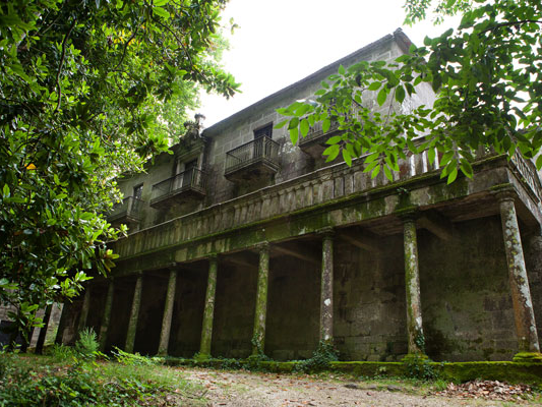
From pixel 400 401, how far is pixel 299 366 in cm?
379

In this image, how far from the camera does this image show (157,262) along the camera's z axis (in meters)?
15.9

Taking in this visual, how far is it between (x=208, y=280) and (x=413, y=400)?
338 inches

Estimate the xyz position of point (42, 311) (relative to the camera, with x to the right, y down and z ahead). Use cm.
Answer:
(-1409, 667, 2669)

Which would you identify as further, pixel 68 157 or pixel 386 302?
pixel 386 302

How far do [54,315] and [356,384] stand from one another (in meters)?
25.5

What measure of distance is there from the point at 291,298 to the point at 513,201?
25.2 feet

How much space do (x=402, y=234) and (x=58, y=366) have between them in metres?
9.00

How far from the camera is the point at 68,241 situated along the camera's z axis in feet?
15.0

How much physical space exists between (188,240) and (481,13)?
12226mm

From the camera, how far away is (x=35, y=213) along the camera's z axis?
4377mm

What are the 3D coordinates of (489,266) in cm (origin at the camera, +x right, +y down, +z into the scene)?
(536, 153, 1045)

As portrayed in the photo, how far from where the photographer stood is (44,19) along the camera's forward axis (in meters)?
5.48

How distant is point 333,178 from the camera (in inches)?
453

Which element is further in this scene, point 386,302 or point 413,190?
point 386,302

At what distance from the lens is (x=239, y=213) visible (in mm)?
13486

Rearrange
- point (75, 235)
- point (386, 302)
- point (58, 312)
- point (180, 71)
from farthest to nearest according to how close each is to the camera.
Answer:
point (58, 312)
point (386, 302)
point (180, 71)
point (75, 235)

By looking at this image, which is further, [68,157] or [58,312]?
[58,312]

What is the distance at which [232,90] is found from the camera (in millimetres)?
7410

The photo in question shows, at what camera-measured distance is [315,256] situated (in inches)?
522

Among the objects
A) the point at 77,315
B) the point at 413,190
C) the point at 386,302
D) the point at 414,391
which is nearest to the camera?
the point at 414,391

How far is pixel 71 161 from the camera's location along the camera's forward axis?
464 centimetres

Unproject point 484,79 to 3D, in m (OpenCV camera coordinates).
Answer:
(1.70, -0.98, 3.39)
